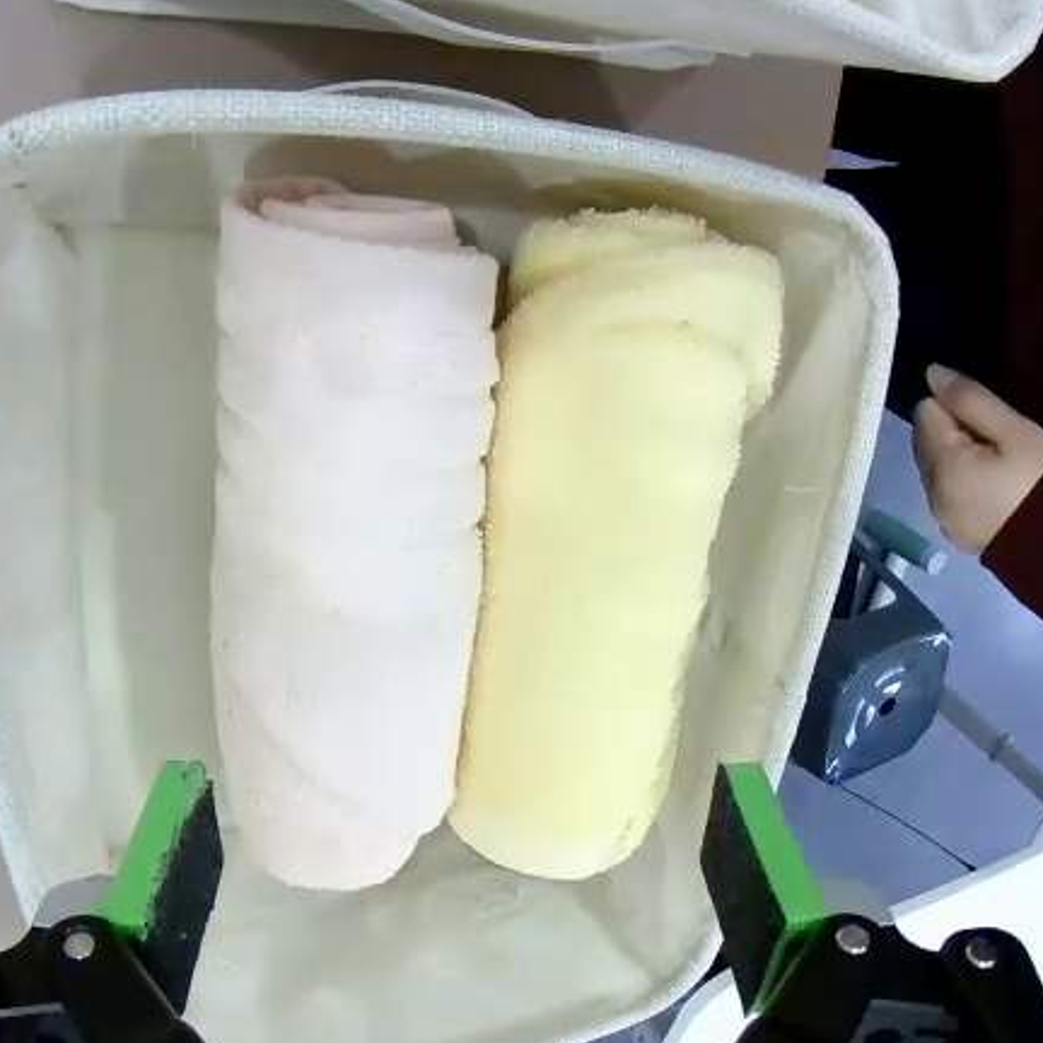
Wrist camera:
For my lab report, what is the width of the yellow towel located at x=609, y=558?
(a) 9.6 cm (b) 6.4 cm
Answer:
(b)
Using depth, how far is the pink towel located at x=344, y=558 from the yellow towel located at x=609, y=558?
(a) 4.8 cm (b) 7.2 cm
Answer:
(b)
